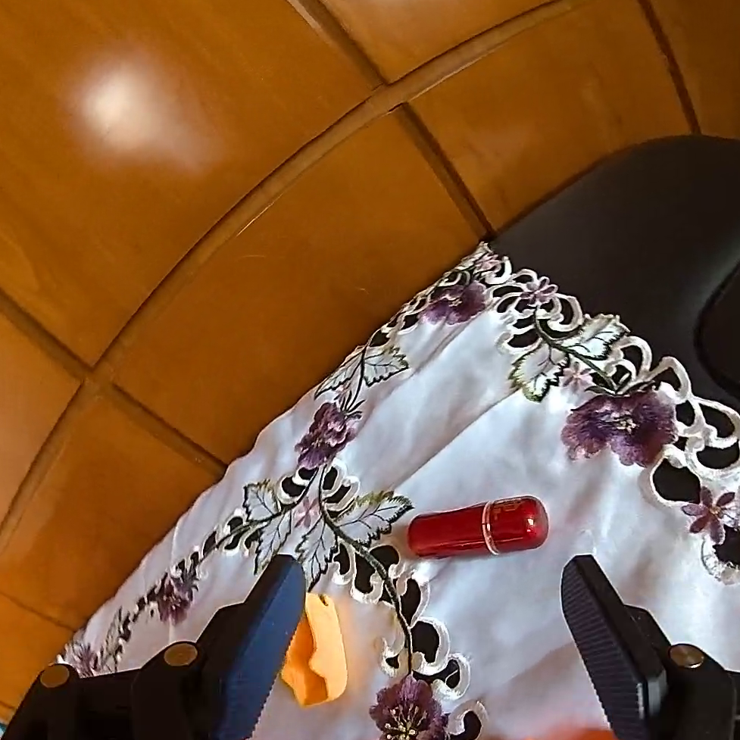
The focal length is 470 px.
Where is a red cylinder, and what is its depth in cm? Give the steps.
Location: (507, 523)
Opposite edges: (473, 505), (481, 553)
Apparent span = sqrt((481 - 473)^2 + (553 - 505)^2) = 49 px
Physical span: about 2.4 cm
Depth = focal length * physical span / apparent span = 470 * 2.4 / 49 = 23.0 cm
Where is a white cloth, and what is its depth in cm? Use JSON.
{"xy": [452, 410], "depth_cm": 30.3}
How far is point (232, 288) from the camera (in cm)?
38.6
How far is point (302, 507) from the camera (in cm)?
33.1
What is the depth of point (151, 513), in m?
0.468
